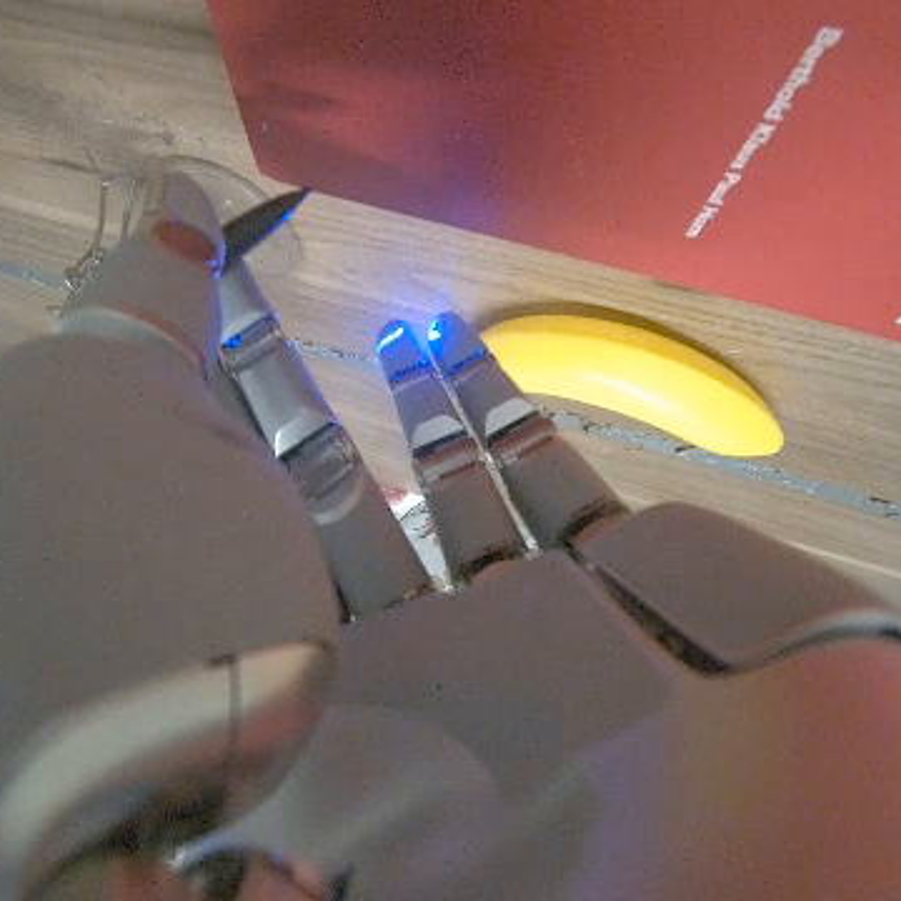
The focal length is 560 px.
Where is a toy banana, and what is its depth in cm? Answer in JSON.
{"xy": [634, 379], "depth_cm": 24.8}
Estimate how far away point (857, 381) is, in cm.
24.2
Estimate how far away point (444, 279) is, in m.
0.267
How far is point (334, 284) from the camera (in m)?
0.298
